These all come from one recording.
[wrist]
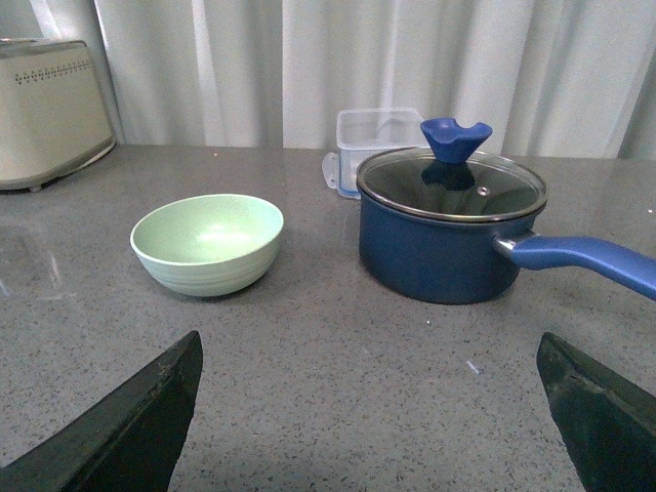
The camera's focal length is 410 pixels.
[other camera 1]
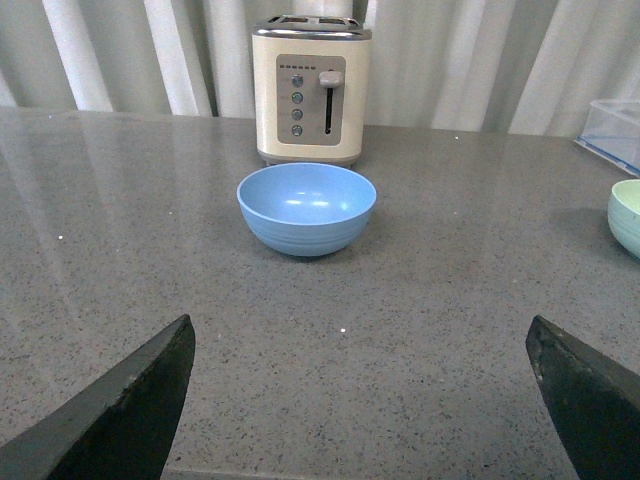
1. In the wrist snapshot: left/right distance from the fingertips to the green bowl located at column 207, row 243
133 mm left
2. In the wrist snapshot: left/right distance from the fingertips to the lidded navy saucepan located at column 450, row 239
86 mm right
